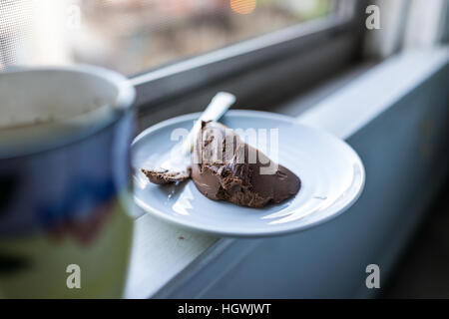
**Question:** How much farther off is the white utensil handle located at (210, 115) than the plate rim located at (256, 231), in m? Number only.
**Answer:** 0.12

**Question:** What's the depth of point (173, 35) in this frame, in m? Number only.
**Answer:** 0.61

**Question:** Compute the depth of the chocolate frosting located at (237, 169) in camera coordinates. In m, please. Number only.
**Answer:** 0.41

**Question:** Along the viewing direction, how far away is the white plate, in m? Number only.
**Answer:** 0.39

